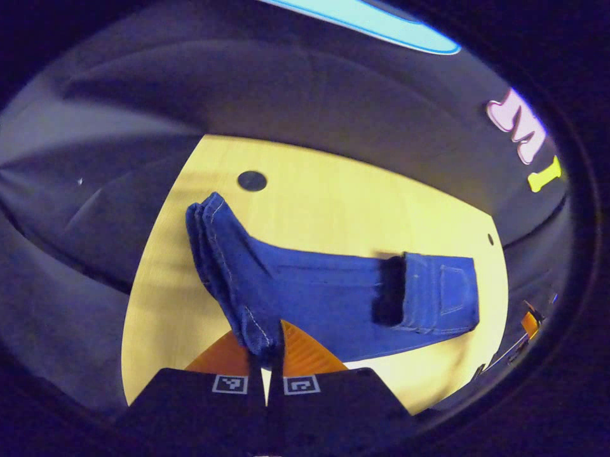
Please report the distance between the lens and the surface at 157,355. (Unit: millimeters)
Around 170 mm
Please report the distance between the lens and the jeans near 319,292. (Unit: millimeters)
Around 281 mm
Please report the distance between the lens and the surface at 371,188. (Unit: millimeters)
Around 438 mm
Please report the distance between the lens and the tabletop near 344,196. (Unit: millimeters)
Around 402 mm
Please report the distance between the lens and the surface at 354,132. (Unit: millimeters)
Around 345 mm
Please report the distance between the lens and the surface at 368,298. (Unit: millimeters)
Around 300 mm
